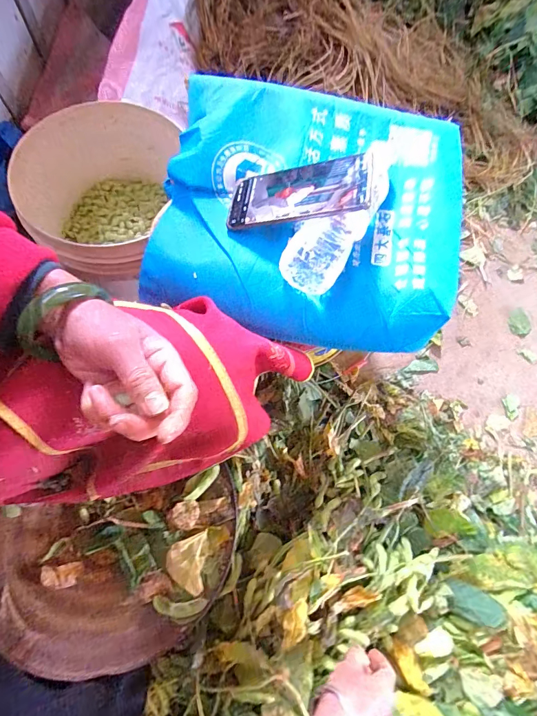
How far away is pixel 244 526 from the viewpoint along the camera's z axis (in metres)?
0.54

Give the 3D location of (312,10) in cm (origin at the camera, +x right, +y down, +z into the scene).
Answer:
(10.8, -84.6, 93.6)

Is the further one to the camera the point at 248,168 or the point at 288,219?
the point at 248,168

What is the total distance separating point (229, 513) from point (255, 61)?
0.98 metres

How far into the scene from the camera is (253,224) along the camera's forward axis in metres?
0.43

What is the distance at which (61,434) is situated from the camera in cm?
31.4

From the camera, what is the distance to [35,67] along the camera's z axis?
926mm

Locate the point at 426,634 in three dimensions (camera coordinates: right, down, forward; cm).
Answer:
(20.5, 35.9, 49.9)

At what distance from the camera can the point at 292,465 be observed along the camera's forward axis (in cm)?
59.9

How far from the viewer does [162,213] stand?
461 mm

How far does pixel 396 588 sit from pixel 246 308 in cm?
40.9

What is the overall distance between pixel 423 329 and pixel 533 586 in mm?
394

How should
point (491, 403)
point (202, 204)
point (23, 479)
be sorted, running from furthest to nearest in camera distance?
point (491, 403)
point (202, 204)
point (23, 479)

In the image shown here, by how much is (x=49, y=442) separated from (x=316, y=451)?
41.0 centimetres

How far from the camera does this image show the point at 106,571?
396 millimetres

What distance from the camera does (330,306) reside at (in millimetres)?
436

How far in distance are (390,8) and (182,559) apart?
1418 mm

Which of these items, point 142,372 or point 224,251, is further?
point 224,251

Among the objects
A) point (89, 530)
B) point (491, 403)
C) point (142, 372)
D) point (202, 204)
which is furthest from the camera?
point (491, 403)

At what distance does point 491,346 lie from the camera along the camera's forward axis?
0.84 meters

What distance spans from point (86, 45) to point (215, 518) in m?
1.18

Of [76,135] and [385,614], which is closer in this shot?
[385,614]

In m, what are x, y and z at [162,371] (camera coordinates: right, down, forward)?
(-0.073, 0.009, 0.266)
